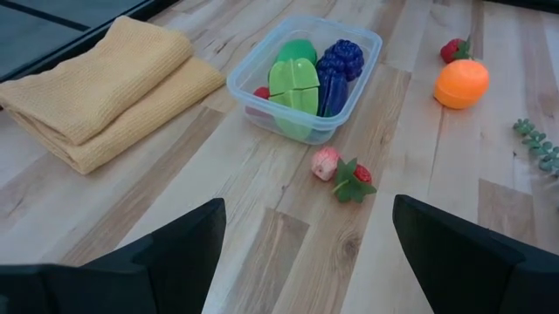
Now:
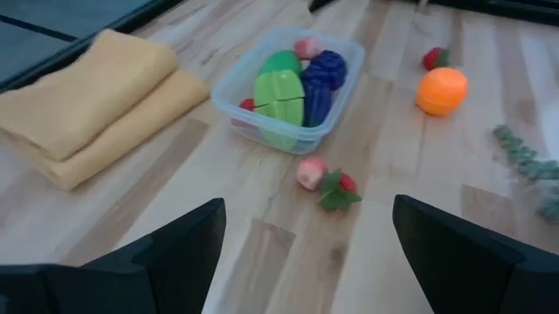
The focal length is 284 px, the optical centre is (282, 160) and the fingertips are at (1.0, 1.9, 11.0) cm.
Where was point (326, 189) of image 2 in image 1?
[341, 179]
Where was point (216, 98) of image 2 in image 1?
[231, 85]
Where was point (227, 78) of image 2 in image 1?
[242, 66]
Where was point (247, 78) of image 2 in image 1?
[262, 66]
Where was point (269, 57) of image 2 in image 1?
[285, 45]
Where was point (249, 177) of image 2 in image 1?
[262, 166]
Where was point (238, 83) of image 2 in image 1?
[253, 71]
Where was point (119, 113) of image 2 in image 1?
[134, 100]
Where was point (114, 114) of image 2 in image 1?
[130, 101]
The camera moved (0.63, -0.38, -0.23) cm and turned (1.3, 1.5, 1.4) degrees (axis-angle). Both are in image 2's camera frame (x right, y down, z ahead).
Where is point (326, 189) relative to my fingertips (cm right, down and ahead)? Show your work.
In image 1: (341, 179)
Lens distortion: small
Corrected for the turn = (341, 179) rotated by (-1.3, -1.5, -1.4) degrees = (334, 184)
Shift in x = 334 - 326 = 8 px, too small to triangulate
Depth ≈ 24.2 cm
Right of the camera = (x - centre x) · depth / focal length = (326 - 282) · 24.2 / 284 = 3.7 cm
Down from the camera = (y - centre y) · depth / focal length = (189 - 160) · 24.2 / 284 = 2.5 cm
From the fingertips = (right, down, depth) - fingertips = (3.7, 2.5, 24.2) - (1.0, 1.9, 11.0) = (2.7, 0.6, 13.2) cm
Between the fingers? no
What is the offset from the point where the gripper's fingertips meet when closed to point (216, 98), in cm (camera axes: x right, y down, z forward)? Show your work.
In image 1: (231, 85)
Lens distortion: small
Corrected for the turn = (231, 85) rotated by (-1.3, -1.5, -1.4) degrees = (222, 93)
Shift in x = 222 - 216 = 6 px, too small to triangulate
Depth ≈ 26.7 cm
Right of the camera = (x - centre x) · depth / focal length = (216 - 282) · 26.7 / 284 = -6.2 cm
Down from the camera = (y - centre y) · depth / focal length = (98 - 160) · 26.7 / 284 = -5.8 cm
From the fingertips = (right, down, depth) - fingertips = (-6.2, -5.8, 26.7) - (1.0, 1.9, 11.0) = (-7.2, -7.7, 15.7) cm
Between the fingers? no
